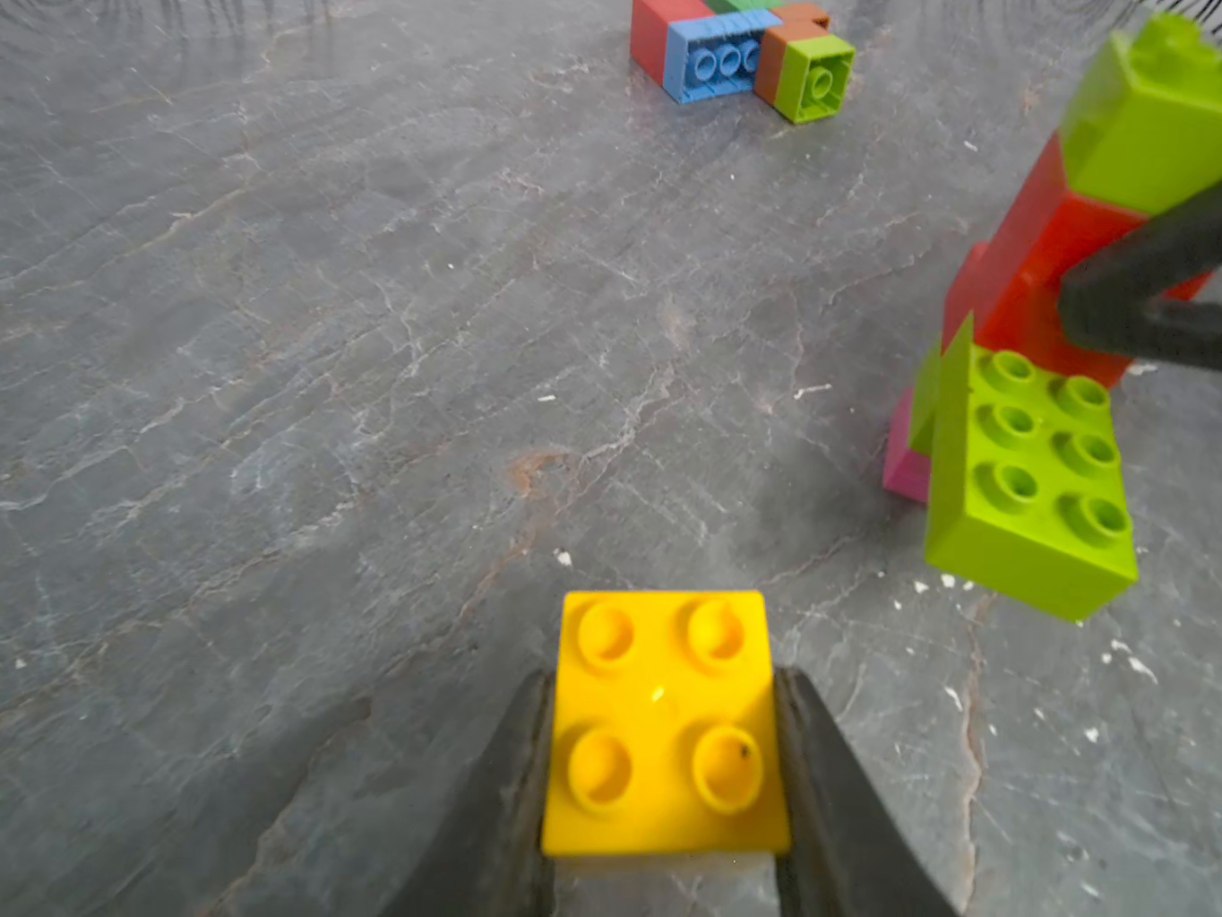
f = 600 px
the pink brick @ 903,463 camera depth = 18 cm.
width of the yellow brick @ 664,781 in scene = 3 cm.
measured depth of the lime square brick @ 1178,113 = 10 cm.
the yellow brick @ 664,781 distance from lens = 8 cm.
